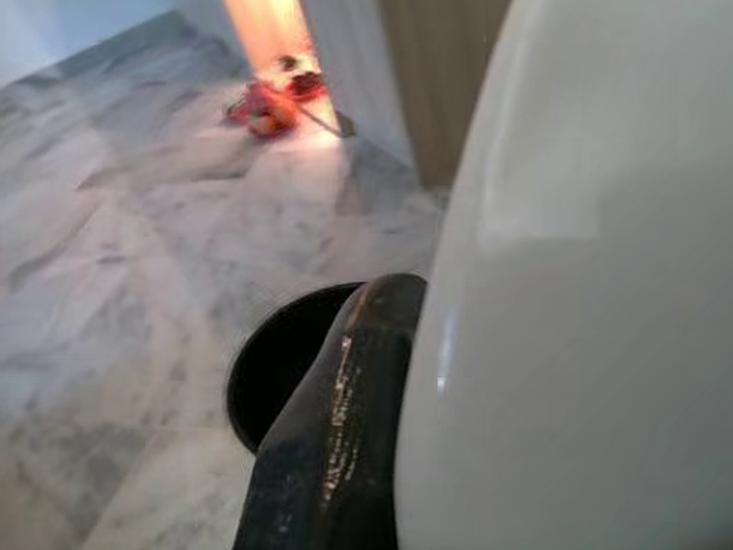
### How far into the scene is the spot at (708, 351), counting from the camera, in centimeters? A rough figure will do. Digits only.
6

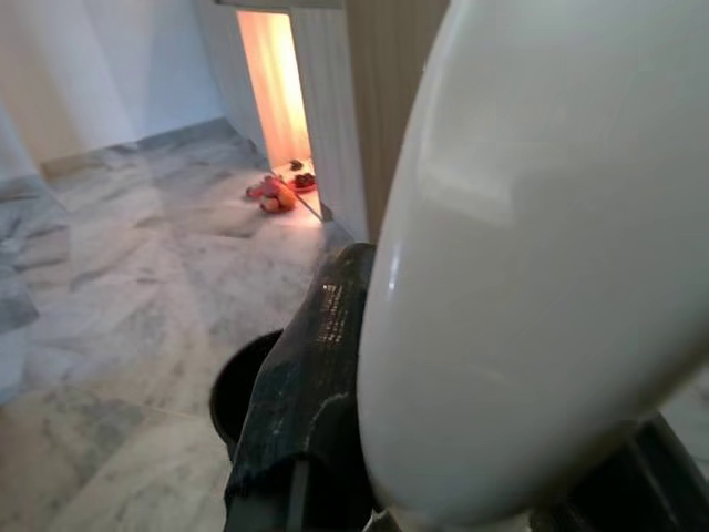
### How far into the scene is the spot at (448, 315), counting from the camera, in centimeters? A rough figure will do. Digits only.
6

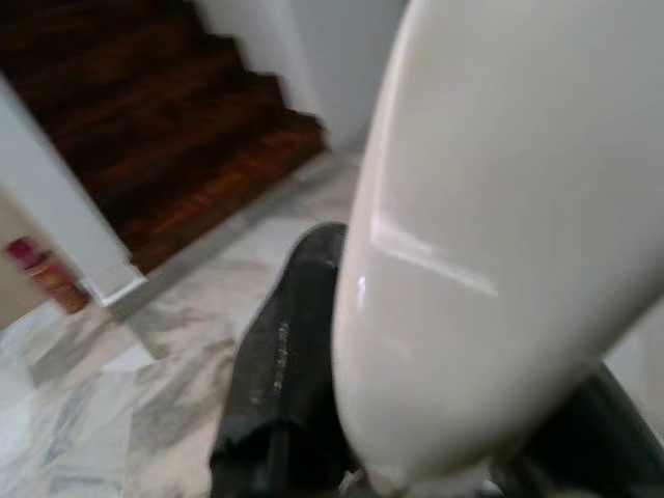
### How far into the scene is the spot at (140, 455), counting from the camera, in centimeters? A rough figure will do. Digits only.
96

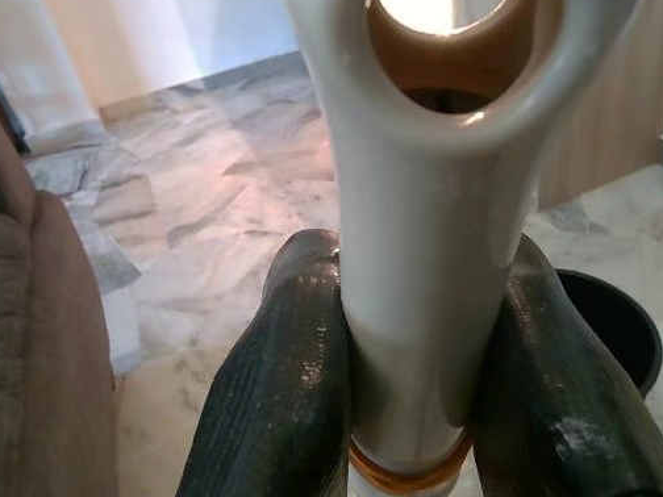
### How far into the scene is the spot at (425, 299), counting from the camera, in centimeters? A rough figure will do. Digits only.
6

